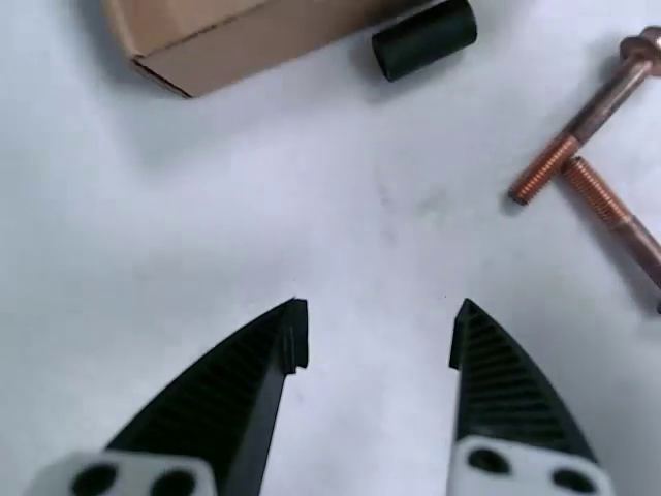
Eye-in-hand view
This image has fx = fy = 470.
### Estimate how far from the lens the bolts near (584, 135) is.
about 18.1 cm

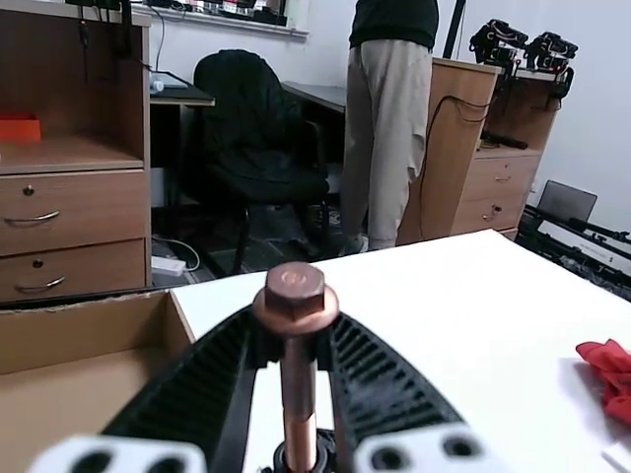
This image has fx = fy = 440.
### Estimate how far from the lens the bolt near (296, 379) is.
about 12.3 cm

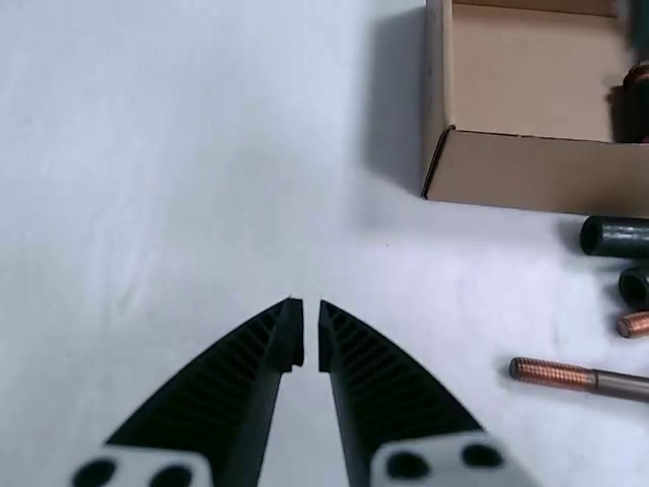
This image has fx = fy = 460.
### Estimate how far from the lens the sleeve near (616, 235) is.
about 19.5 cm

